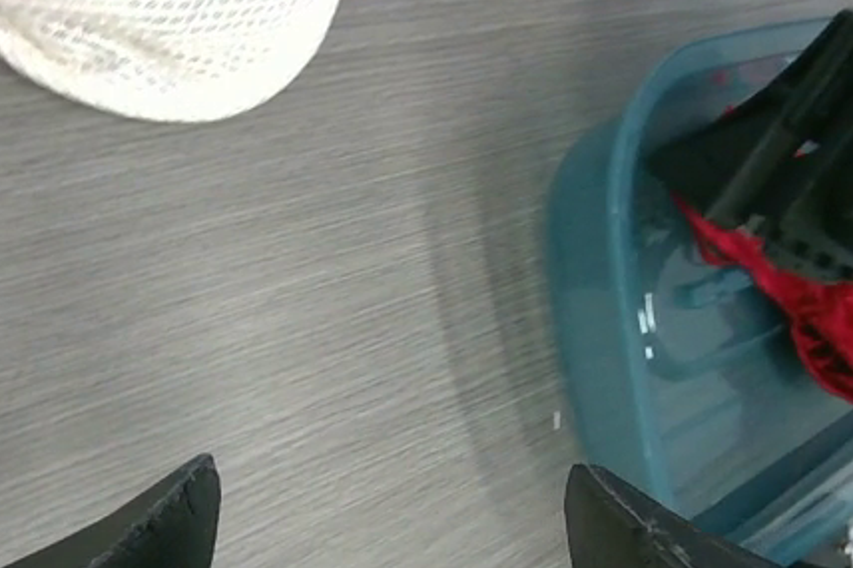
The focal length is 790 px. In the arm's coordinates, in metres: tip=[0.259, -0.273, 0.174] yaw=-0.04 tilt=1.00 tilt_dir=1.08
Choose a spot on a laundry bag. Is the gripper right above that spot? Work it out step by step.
Laundry bag: at (146, 4)
Where the gripper would land: (150, 421)
Error right in the image ≈ -0.015 m
Error up in the image ≈ 0.126 m
Image right, in the arm's axes = (cos(yaw), sin(yaw)) = (cos(-0.04), sin(-0.04)) = (0.999, -0.040)
Image up, in the arm's axes = (-sin(yaw), cos(yaw)) = (0.040, 0.999)
Move = error right × image right + error up × image up = -0.015 × (0.999, -0.040) + 0.126 × (0.040, 0.999) = (-0.010, 0.126) m
New position = tip + move = (0.259, -0.273) + (-0.010, 0.126) = (0.249, -0.147) m
Distance to move = √((-0.010)² + 0.126²) = 0.126 m
Lined up (within 0.02 m)? 0.126 ≥ 0.02, so no
